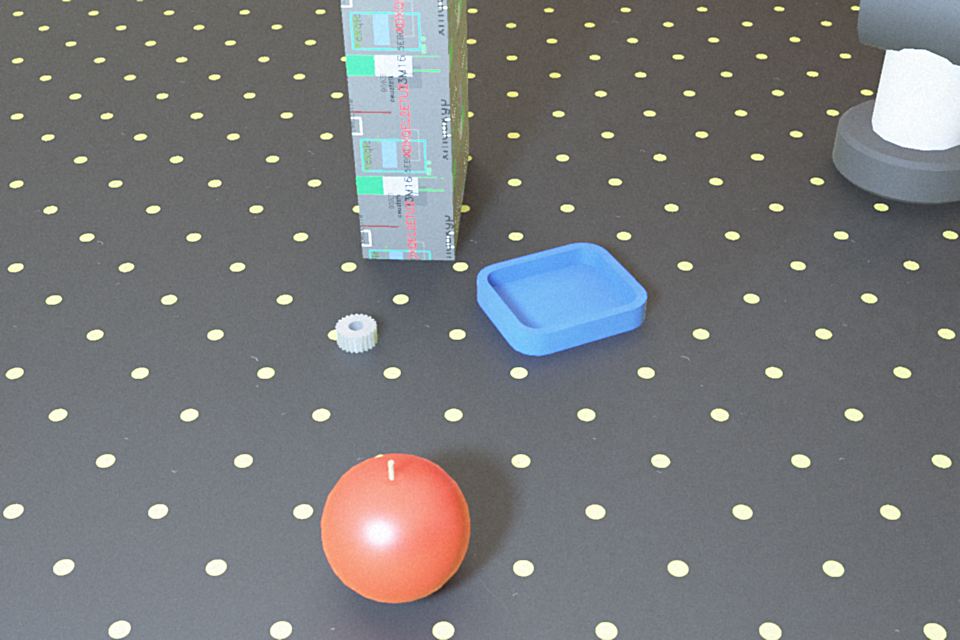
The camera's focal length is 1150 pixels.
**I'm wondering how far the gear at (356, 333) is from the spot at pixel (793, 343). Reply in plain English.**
~27.9 cm

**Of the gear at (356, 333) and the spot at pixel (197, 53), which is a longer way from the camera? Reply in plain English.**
The spot at pixel (197, 53) is the more distant one.

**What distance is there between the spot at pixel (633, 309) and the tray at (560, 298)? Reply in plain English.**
5.6 cm

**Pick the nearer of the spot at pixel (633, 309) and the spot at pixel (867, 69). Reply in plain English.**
Should be the spot at pixel (633, 309).

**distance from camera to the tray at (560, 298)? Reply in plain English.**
The tray at (560, 298) sits about 77.4 cm away.

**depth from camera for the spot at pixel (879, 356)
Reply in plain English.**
It's roughly 72.5 cm from the lens.

